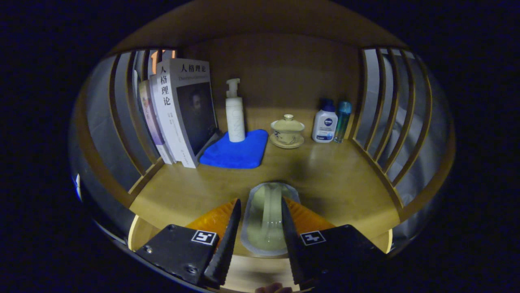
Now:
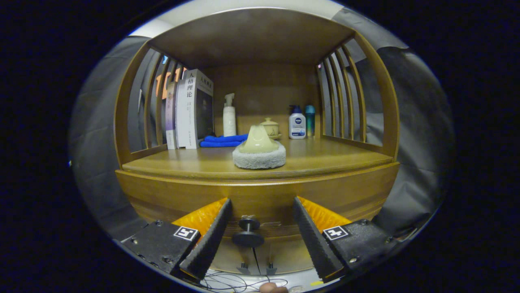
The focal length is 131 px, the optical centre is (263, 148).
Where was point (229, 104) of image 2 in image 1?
[233, 93]
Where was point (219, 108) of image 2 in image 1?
[221, 98]
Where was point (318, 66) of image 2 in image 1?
[364, 51]
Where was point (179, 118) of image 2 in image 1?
[165, 131]
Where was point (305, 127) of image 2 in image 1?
[335, 129]
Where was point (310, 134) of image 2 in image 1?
[338, 136]
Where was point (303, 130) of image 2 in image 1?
[331, 133]
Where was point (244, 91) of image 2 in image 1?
[255, 74]
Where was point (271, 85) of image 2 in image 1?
[296, 66]
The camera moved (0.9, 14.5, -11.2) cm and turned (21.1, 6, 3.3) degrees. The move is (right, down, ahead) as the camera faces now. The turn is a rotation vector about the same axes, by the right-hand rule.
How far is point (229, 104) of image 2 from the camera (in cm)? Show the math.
In image 1: (233, 93)
Lens distortion: too large to triangulate
Depth ≈ 43.4 cm
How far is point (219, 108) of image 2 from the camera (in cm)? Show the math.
In image 1: (221, 98)
Lens distortion: too large to triangulate
Depth ≈ 45.6 cm
